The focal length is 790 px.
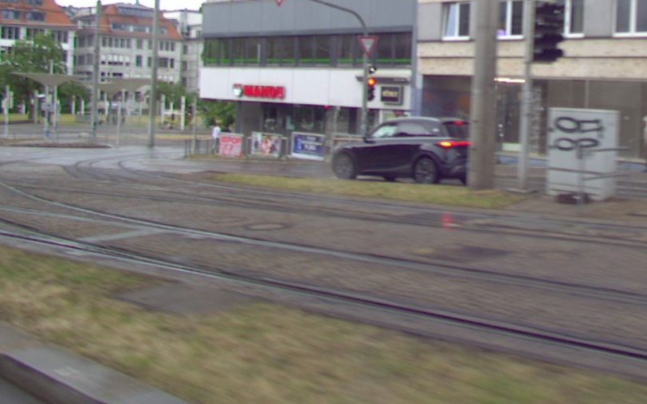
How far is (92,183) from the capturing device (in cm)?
2092

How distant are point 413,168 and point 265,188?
3.38 meters

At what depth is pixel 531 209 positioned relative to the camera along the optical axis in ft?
41.4

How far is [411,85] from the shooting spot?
30.1 m

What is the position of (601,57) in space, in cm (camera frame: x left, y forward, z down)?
(-876, 2393, -437)

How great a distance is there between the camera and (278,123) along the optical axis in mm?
38940

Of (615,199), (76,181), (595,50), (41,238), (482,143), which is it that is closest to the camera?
(41,238)

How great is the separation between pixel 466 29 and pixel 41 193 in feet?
60.7

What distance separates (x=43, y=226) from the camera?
1196 centimetres

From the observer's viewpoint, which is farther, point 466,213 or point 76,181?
point 76,181

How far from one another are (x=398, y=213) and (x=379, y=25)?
2003cm

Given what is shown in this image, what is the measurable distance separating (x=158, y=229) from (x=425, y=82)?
20.0 meters

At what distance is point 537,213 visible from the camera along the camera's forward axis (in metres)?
12.1

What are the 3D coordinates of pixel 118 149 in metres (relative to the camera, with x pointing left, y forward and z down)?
(14.35, 60.05, -3.83)

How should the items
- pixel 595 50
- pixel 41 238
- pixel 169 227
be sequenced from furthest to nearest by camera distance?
pixel 595 50, pixel 169 227, pixel 41 238

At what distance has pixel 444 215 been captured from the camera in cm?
1237

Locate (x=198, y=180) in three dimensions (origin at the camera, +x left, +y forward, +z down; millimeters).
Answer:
(3181, 21839, -590)

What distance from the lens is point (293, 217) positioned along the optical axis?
12.4 m

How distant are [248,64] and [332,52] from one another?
4.41m

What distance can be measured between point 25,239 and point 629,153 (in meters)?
9.00

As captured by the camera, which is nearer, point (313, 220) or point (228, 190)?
point (313, 220)

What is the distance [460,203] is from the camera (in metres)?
13.5

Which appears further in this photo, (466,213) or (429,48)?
(429,48)
